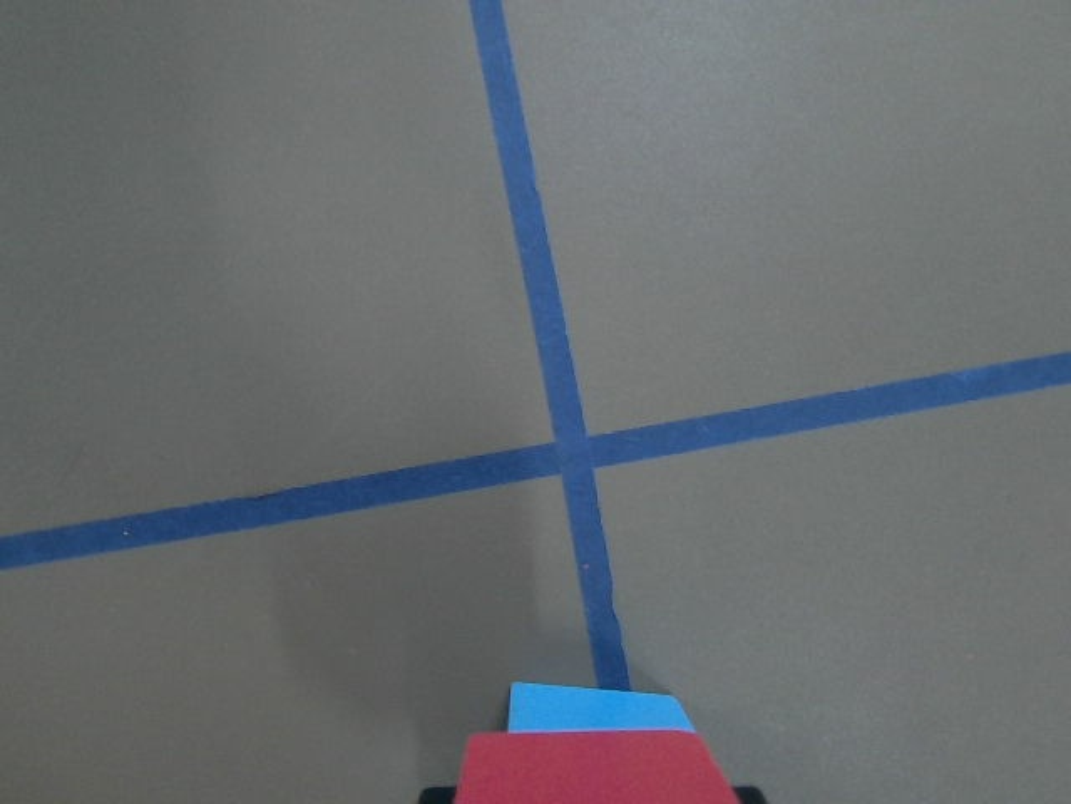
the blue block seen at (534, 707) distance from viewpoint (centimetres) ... 22
